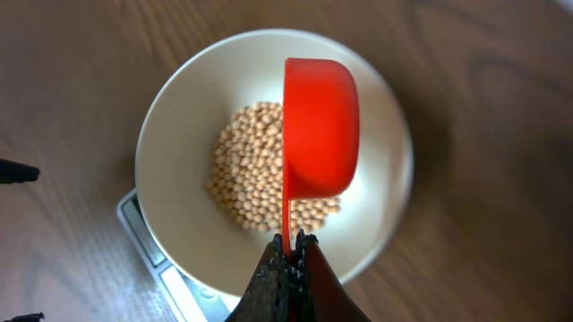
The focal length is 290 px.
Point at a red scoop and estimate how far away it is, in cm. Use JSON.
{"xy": [320, 116], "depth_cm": 10.3}
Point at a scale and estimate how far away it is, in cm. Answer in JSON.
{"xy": [200, 304], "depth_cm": 24.7}
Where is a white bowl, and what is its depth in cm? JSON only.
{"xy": [229, 77], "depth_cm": 21.6}
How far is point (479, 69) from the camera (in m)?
0.272
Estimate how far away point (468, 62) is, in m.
0.274
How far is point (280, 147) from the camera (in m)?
0.232
